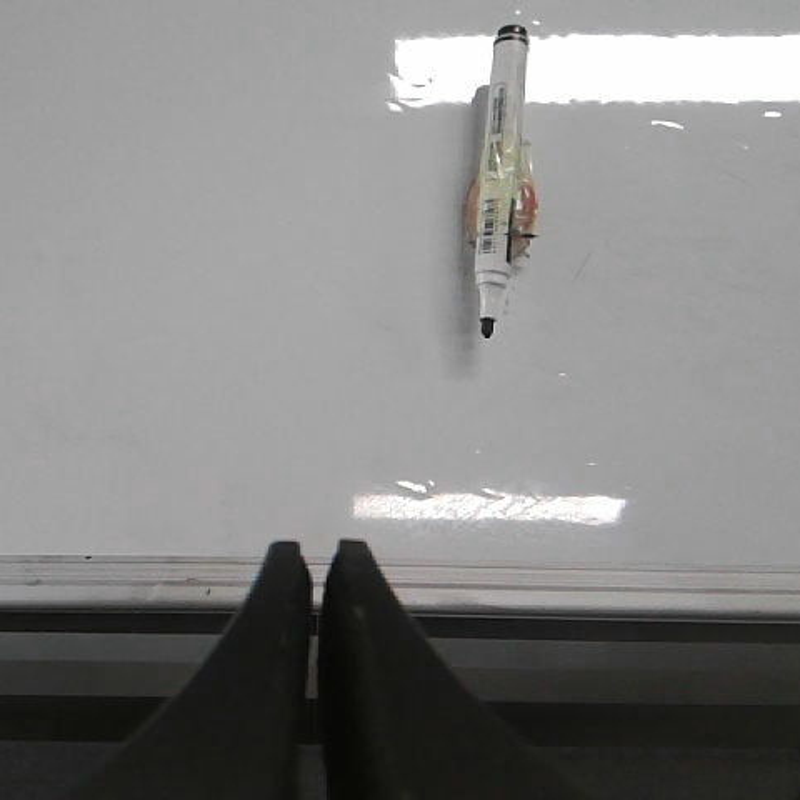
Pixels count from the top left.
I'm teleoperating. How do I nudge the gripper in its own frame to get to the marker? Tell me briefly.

Travel 78 mm right, 9 mm up and 234 mm forward.

